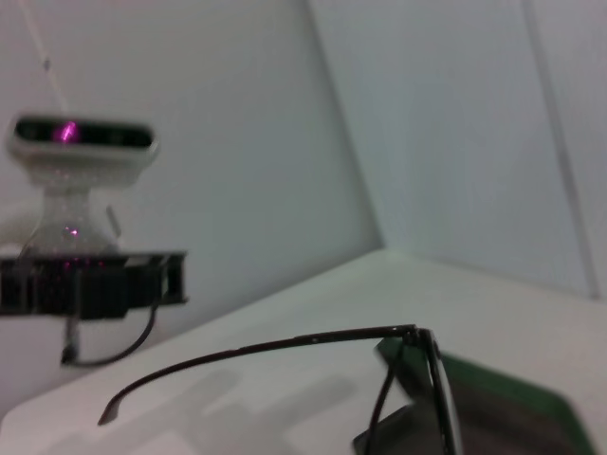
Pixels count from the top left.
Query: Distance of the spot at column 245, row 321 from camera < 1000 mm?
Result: yes
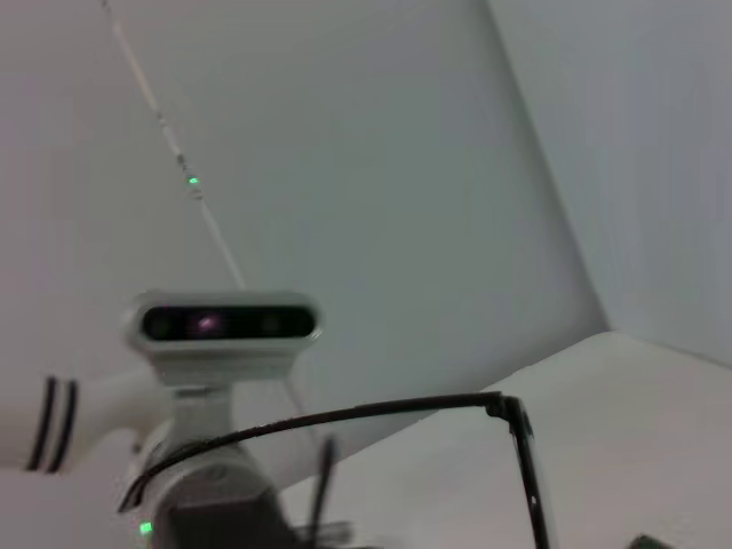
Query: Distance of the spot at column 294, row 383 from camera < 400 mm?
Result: no
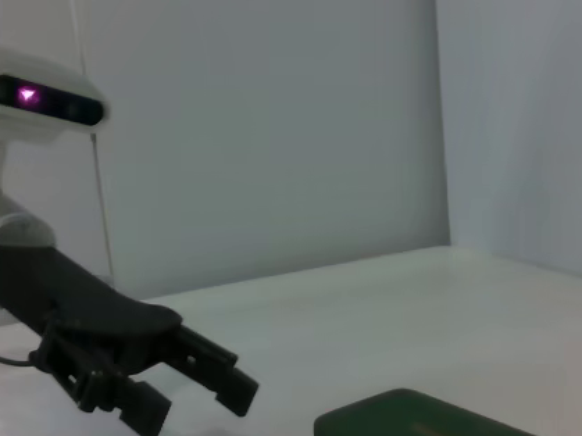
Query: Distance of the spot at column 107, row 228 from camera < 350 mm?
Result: no
